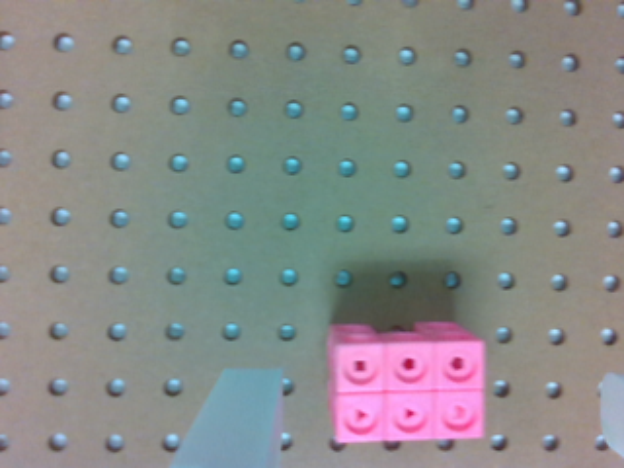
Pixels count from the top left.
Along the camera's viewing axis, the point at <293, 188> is 10.7 inches out.
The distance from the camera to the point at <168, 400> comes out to 10.7 inches.
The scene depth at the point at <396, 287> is 10.9 inches.
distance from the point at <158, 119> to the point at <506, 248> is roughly 6.6 inches
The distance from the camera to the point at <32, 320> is 10.5 inches.
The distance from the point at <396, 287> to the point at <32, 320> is 6.5 inches.
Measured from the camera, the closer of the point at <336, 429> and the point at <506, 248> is the point at <336, 429>.
